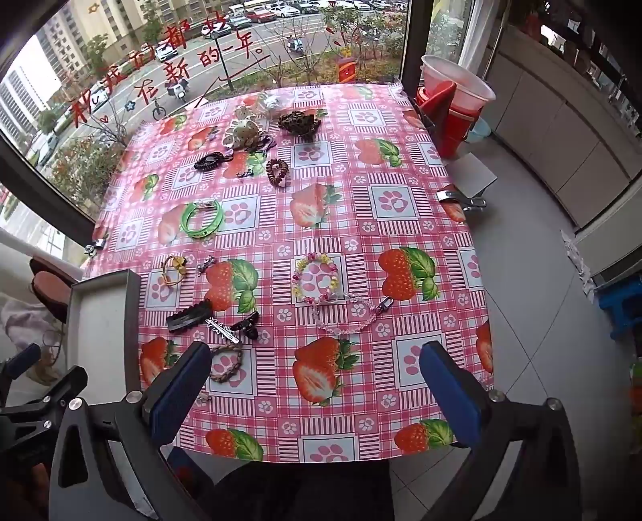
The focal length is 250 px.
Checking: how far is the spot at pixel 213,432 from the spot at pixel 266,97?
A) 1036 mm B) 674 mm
B
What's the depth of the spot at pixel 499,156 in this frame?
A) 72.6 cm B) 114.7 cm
B
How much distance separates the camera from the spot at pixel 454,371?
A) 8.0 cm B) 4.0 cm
A
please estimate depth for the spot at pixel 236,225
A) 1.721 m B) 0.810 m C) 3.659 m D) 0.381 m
D
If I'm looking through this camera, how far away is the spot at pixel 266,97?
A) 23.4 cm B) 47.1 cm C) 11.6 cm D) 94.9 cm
B
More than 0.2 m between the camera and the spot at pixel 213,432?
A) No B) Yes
B
